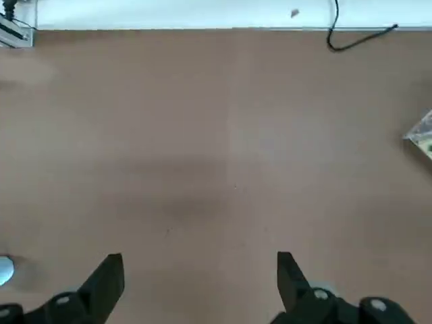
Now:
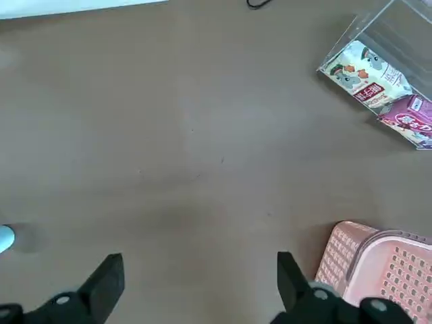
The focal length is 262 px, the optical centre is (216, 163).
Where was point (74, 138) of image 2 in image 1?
[97, 171]
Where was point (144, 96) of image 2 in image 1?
[184, 138]
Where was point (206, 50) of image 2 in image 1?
[266, 94]
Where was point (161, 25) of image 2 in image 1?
[218, 57]
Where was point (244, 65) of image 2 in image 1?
[310, 119]
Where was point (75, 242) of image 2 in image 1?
hidden
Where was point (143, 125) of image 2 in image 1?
[177, 170]
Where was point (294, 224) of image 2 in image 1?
out of view
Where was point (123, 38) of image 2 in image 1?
[171, 66]
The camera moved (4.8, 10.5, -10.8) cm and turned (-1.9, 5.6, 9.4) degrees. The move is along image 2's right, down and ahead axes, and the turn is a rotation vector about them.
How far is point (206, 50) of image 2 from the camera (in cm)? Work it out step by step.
Same point in image 1: (266, 94)
Lens distortion: small
Corrected for the turn = (266, 94) rotated by (1.9, -5.6, -9.4) degrees = (228, 80)
Parallax in y = 80 − 50 = 30 px
Pixels from centre = 80 − 163 = -83 px
Depth = (focal length × move down − pixels from centre × move ahead) ÷ parallax = (262 × 10.5 − (-83) × (-10.8)) ÷ 30 = (2751 − 896.4) ÷ 30 = 1854.6 ÷ 30 = 61.8 cm
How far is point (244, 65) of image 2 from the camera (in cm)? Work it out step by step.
Same point in image 1: (310, 119)
Lens distortion: small
Corrected for the turn = (310, 119) rotated by (1.9, -5.6, -9.4) degrees = (274, 99)
Parallax in y = 99 − 65 = 34 px
Pixels from centre = 99 − 163 = -64 px
Depth = (focal length × move down − pixels from centre × move ahead) ÷ parallax = (262 × 10.5 − (-64) × (-10.8)) ÷ 34 = (2751 − 691.2) ÷ 34 = 2059.8 ÷ 34 = 60.6 cm
